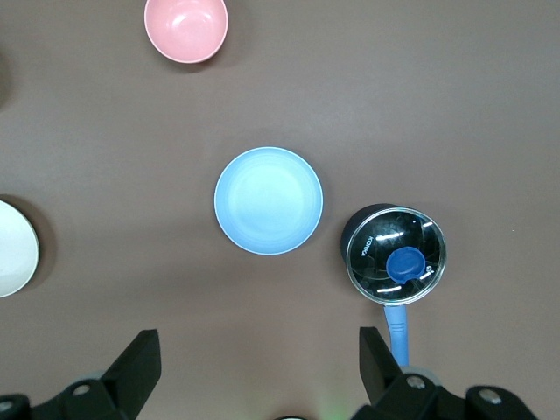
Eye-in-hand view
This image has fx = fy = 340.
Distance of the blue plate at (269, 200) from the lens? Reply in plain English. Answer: The scene depth at the blue plate at (269, 200) is 64.6 centimetres.
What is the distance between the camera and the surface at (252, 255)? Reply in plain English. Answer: Seen from the camera, the surface at (252, 255) lies at a depth of 66.7 centimetres.
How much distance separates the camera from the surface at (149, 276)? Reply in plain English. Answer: Looking through the camera, the surface at (149, 276) is about 67.3 centimetres away.
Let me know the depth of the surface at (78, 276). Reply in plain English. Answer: The camera sees the surface at (78, 276) at a depth of 67.2 centimetres.
